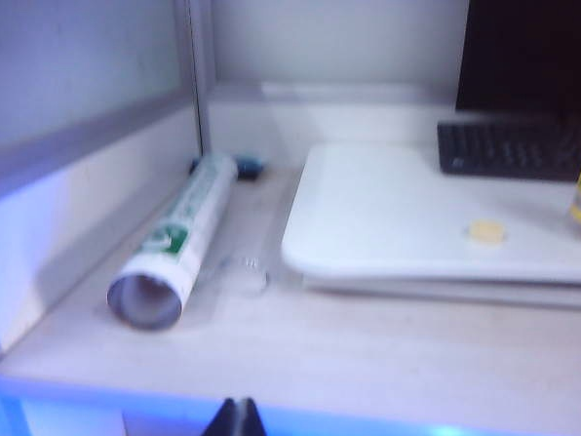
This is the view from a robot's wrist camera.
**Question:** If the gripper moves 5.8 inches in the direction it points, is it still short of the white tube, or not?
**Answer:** Yes.

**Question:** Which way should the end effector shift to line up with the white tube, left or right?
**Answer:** Left.

